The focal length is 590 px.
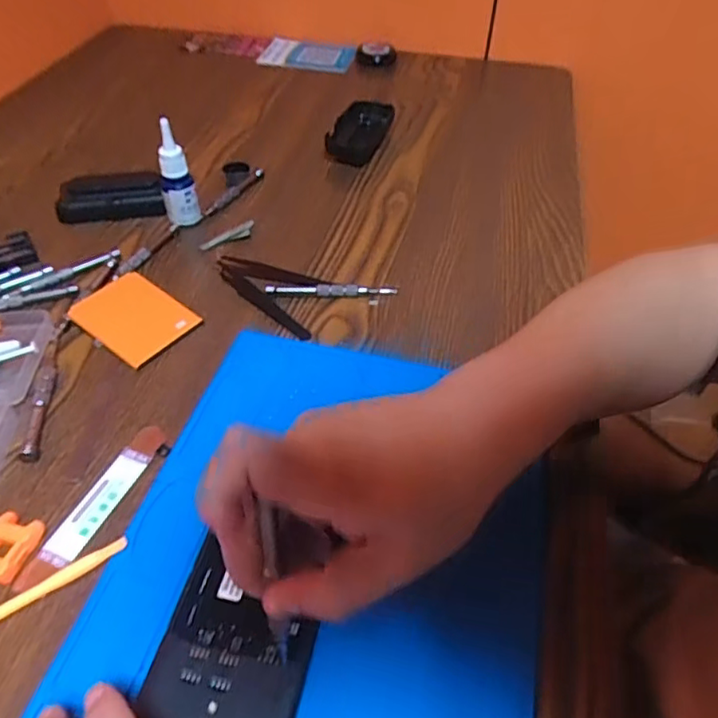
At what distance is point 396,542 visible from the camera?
23.7 cm

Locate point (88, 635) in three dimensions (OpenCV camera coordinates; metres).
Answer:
(-0.136, 0.139, 0.298)

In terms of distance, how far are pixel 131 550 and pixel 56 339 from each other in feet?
0.640

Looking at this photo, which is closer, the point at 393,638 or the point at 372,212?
the point at 393,638

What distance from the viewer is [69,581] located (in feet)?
1.043

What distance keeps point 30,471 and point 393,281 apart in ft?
0.993

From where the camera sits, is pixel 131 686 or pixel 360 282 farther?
pixel 360 282

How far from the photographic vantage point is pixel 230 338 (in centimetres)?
45.4

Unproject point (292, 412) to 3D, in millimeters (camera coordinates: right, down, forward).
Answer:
(-45, 37, 404)

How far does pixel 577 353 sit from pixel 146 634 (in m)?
0.263

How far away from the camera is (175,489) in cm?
35.9

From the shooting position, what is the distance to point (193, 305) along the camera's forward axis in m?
0.473

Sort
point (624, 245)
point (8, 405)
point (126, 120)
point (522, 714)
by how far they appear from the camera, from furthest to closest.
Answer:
point (624, 245)
point (126, 120)
point (8, 405)
point (522, 714)

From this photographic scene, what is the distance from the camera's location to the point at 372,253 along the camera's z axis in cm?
53.5

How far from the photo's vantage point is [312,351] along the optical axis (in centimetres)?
44.2

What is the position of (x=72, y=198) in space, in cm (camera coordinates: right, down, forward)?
(-26.9, -15.1, 55.7)

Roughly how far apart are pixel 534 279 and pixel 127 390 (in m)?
0.335

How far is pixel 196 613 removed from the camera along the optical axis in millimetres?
307

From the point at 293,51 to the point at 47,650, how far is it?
0.802 m

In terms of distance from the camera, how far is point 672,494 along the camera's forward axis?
640 mm

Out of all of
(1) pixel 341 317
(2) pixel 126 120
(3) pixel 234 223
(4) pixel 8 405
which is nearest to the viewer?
(4) pixel 8 405

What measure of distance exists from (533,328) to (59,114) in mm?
572
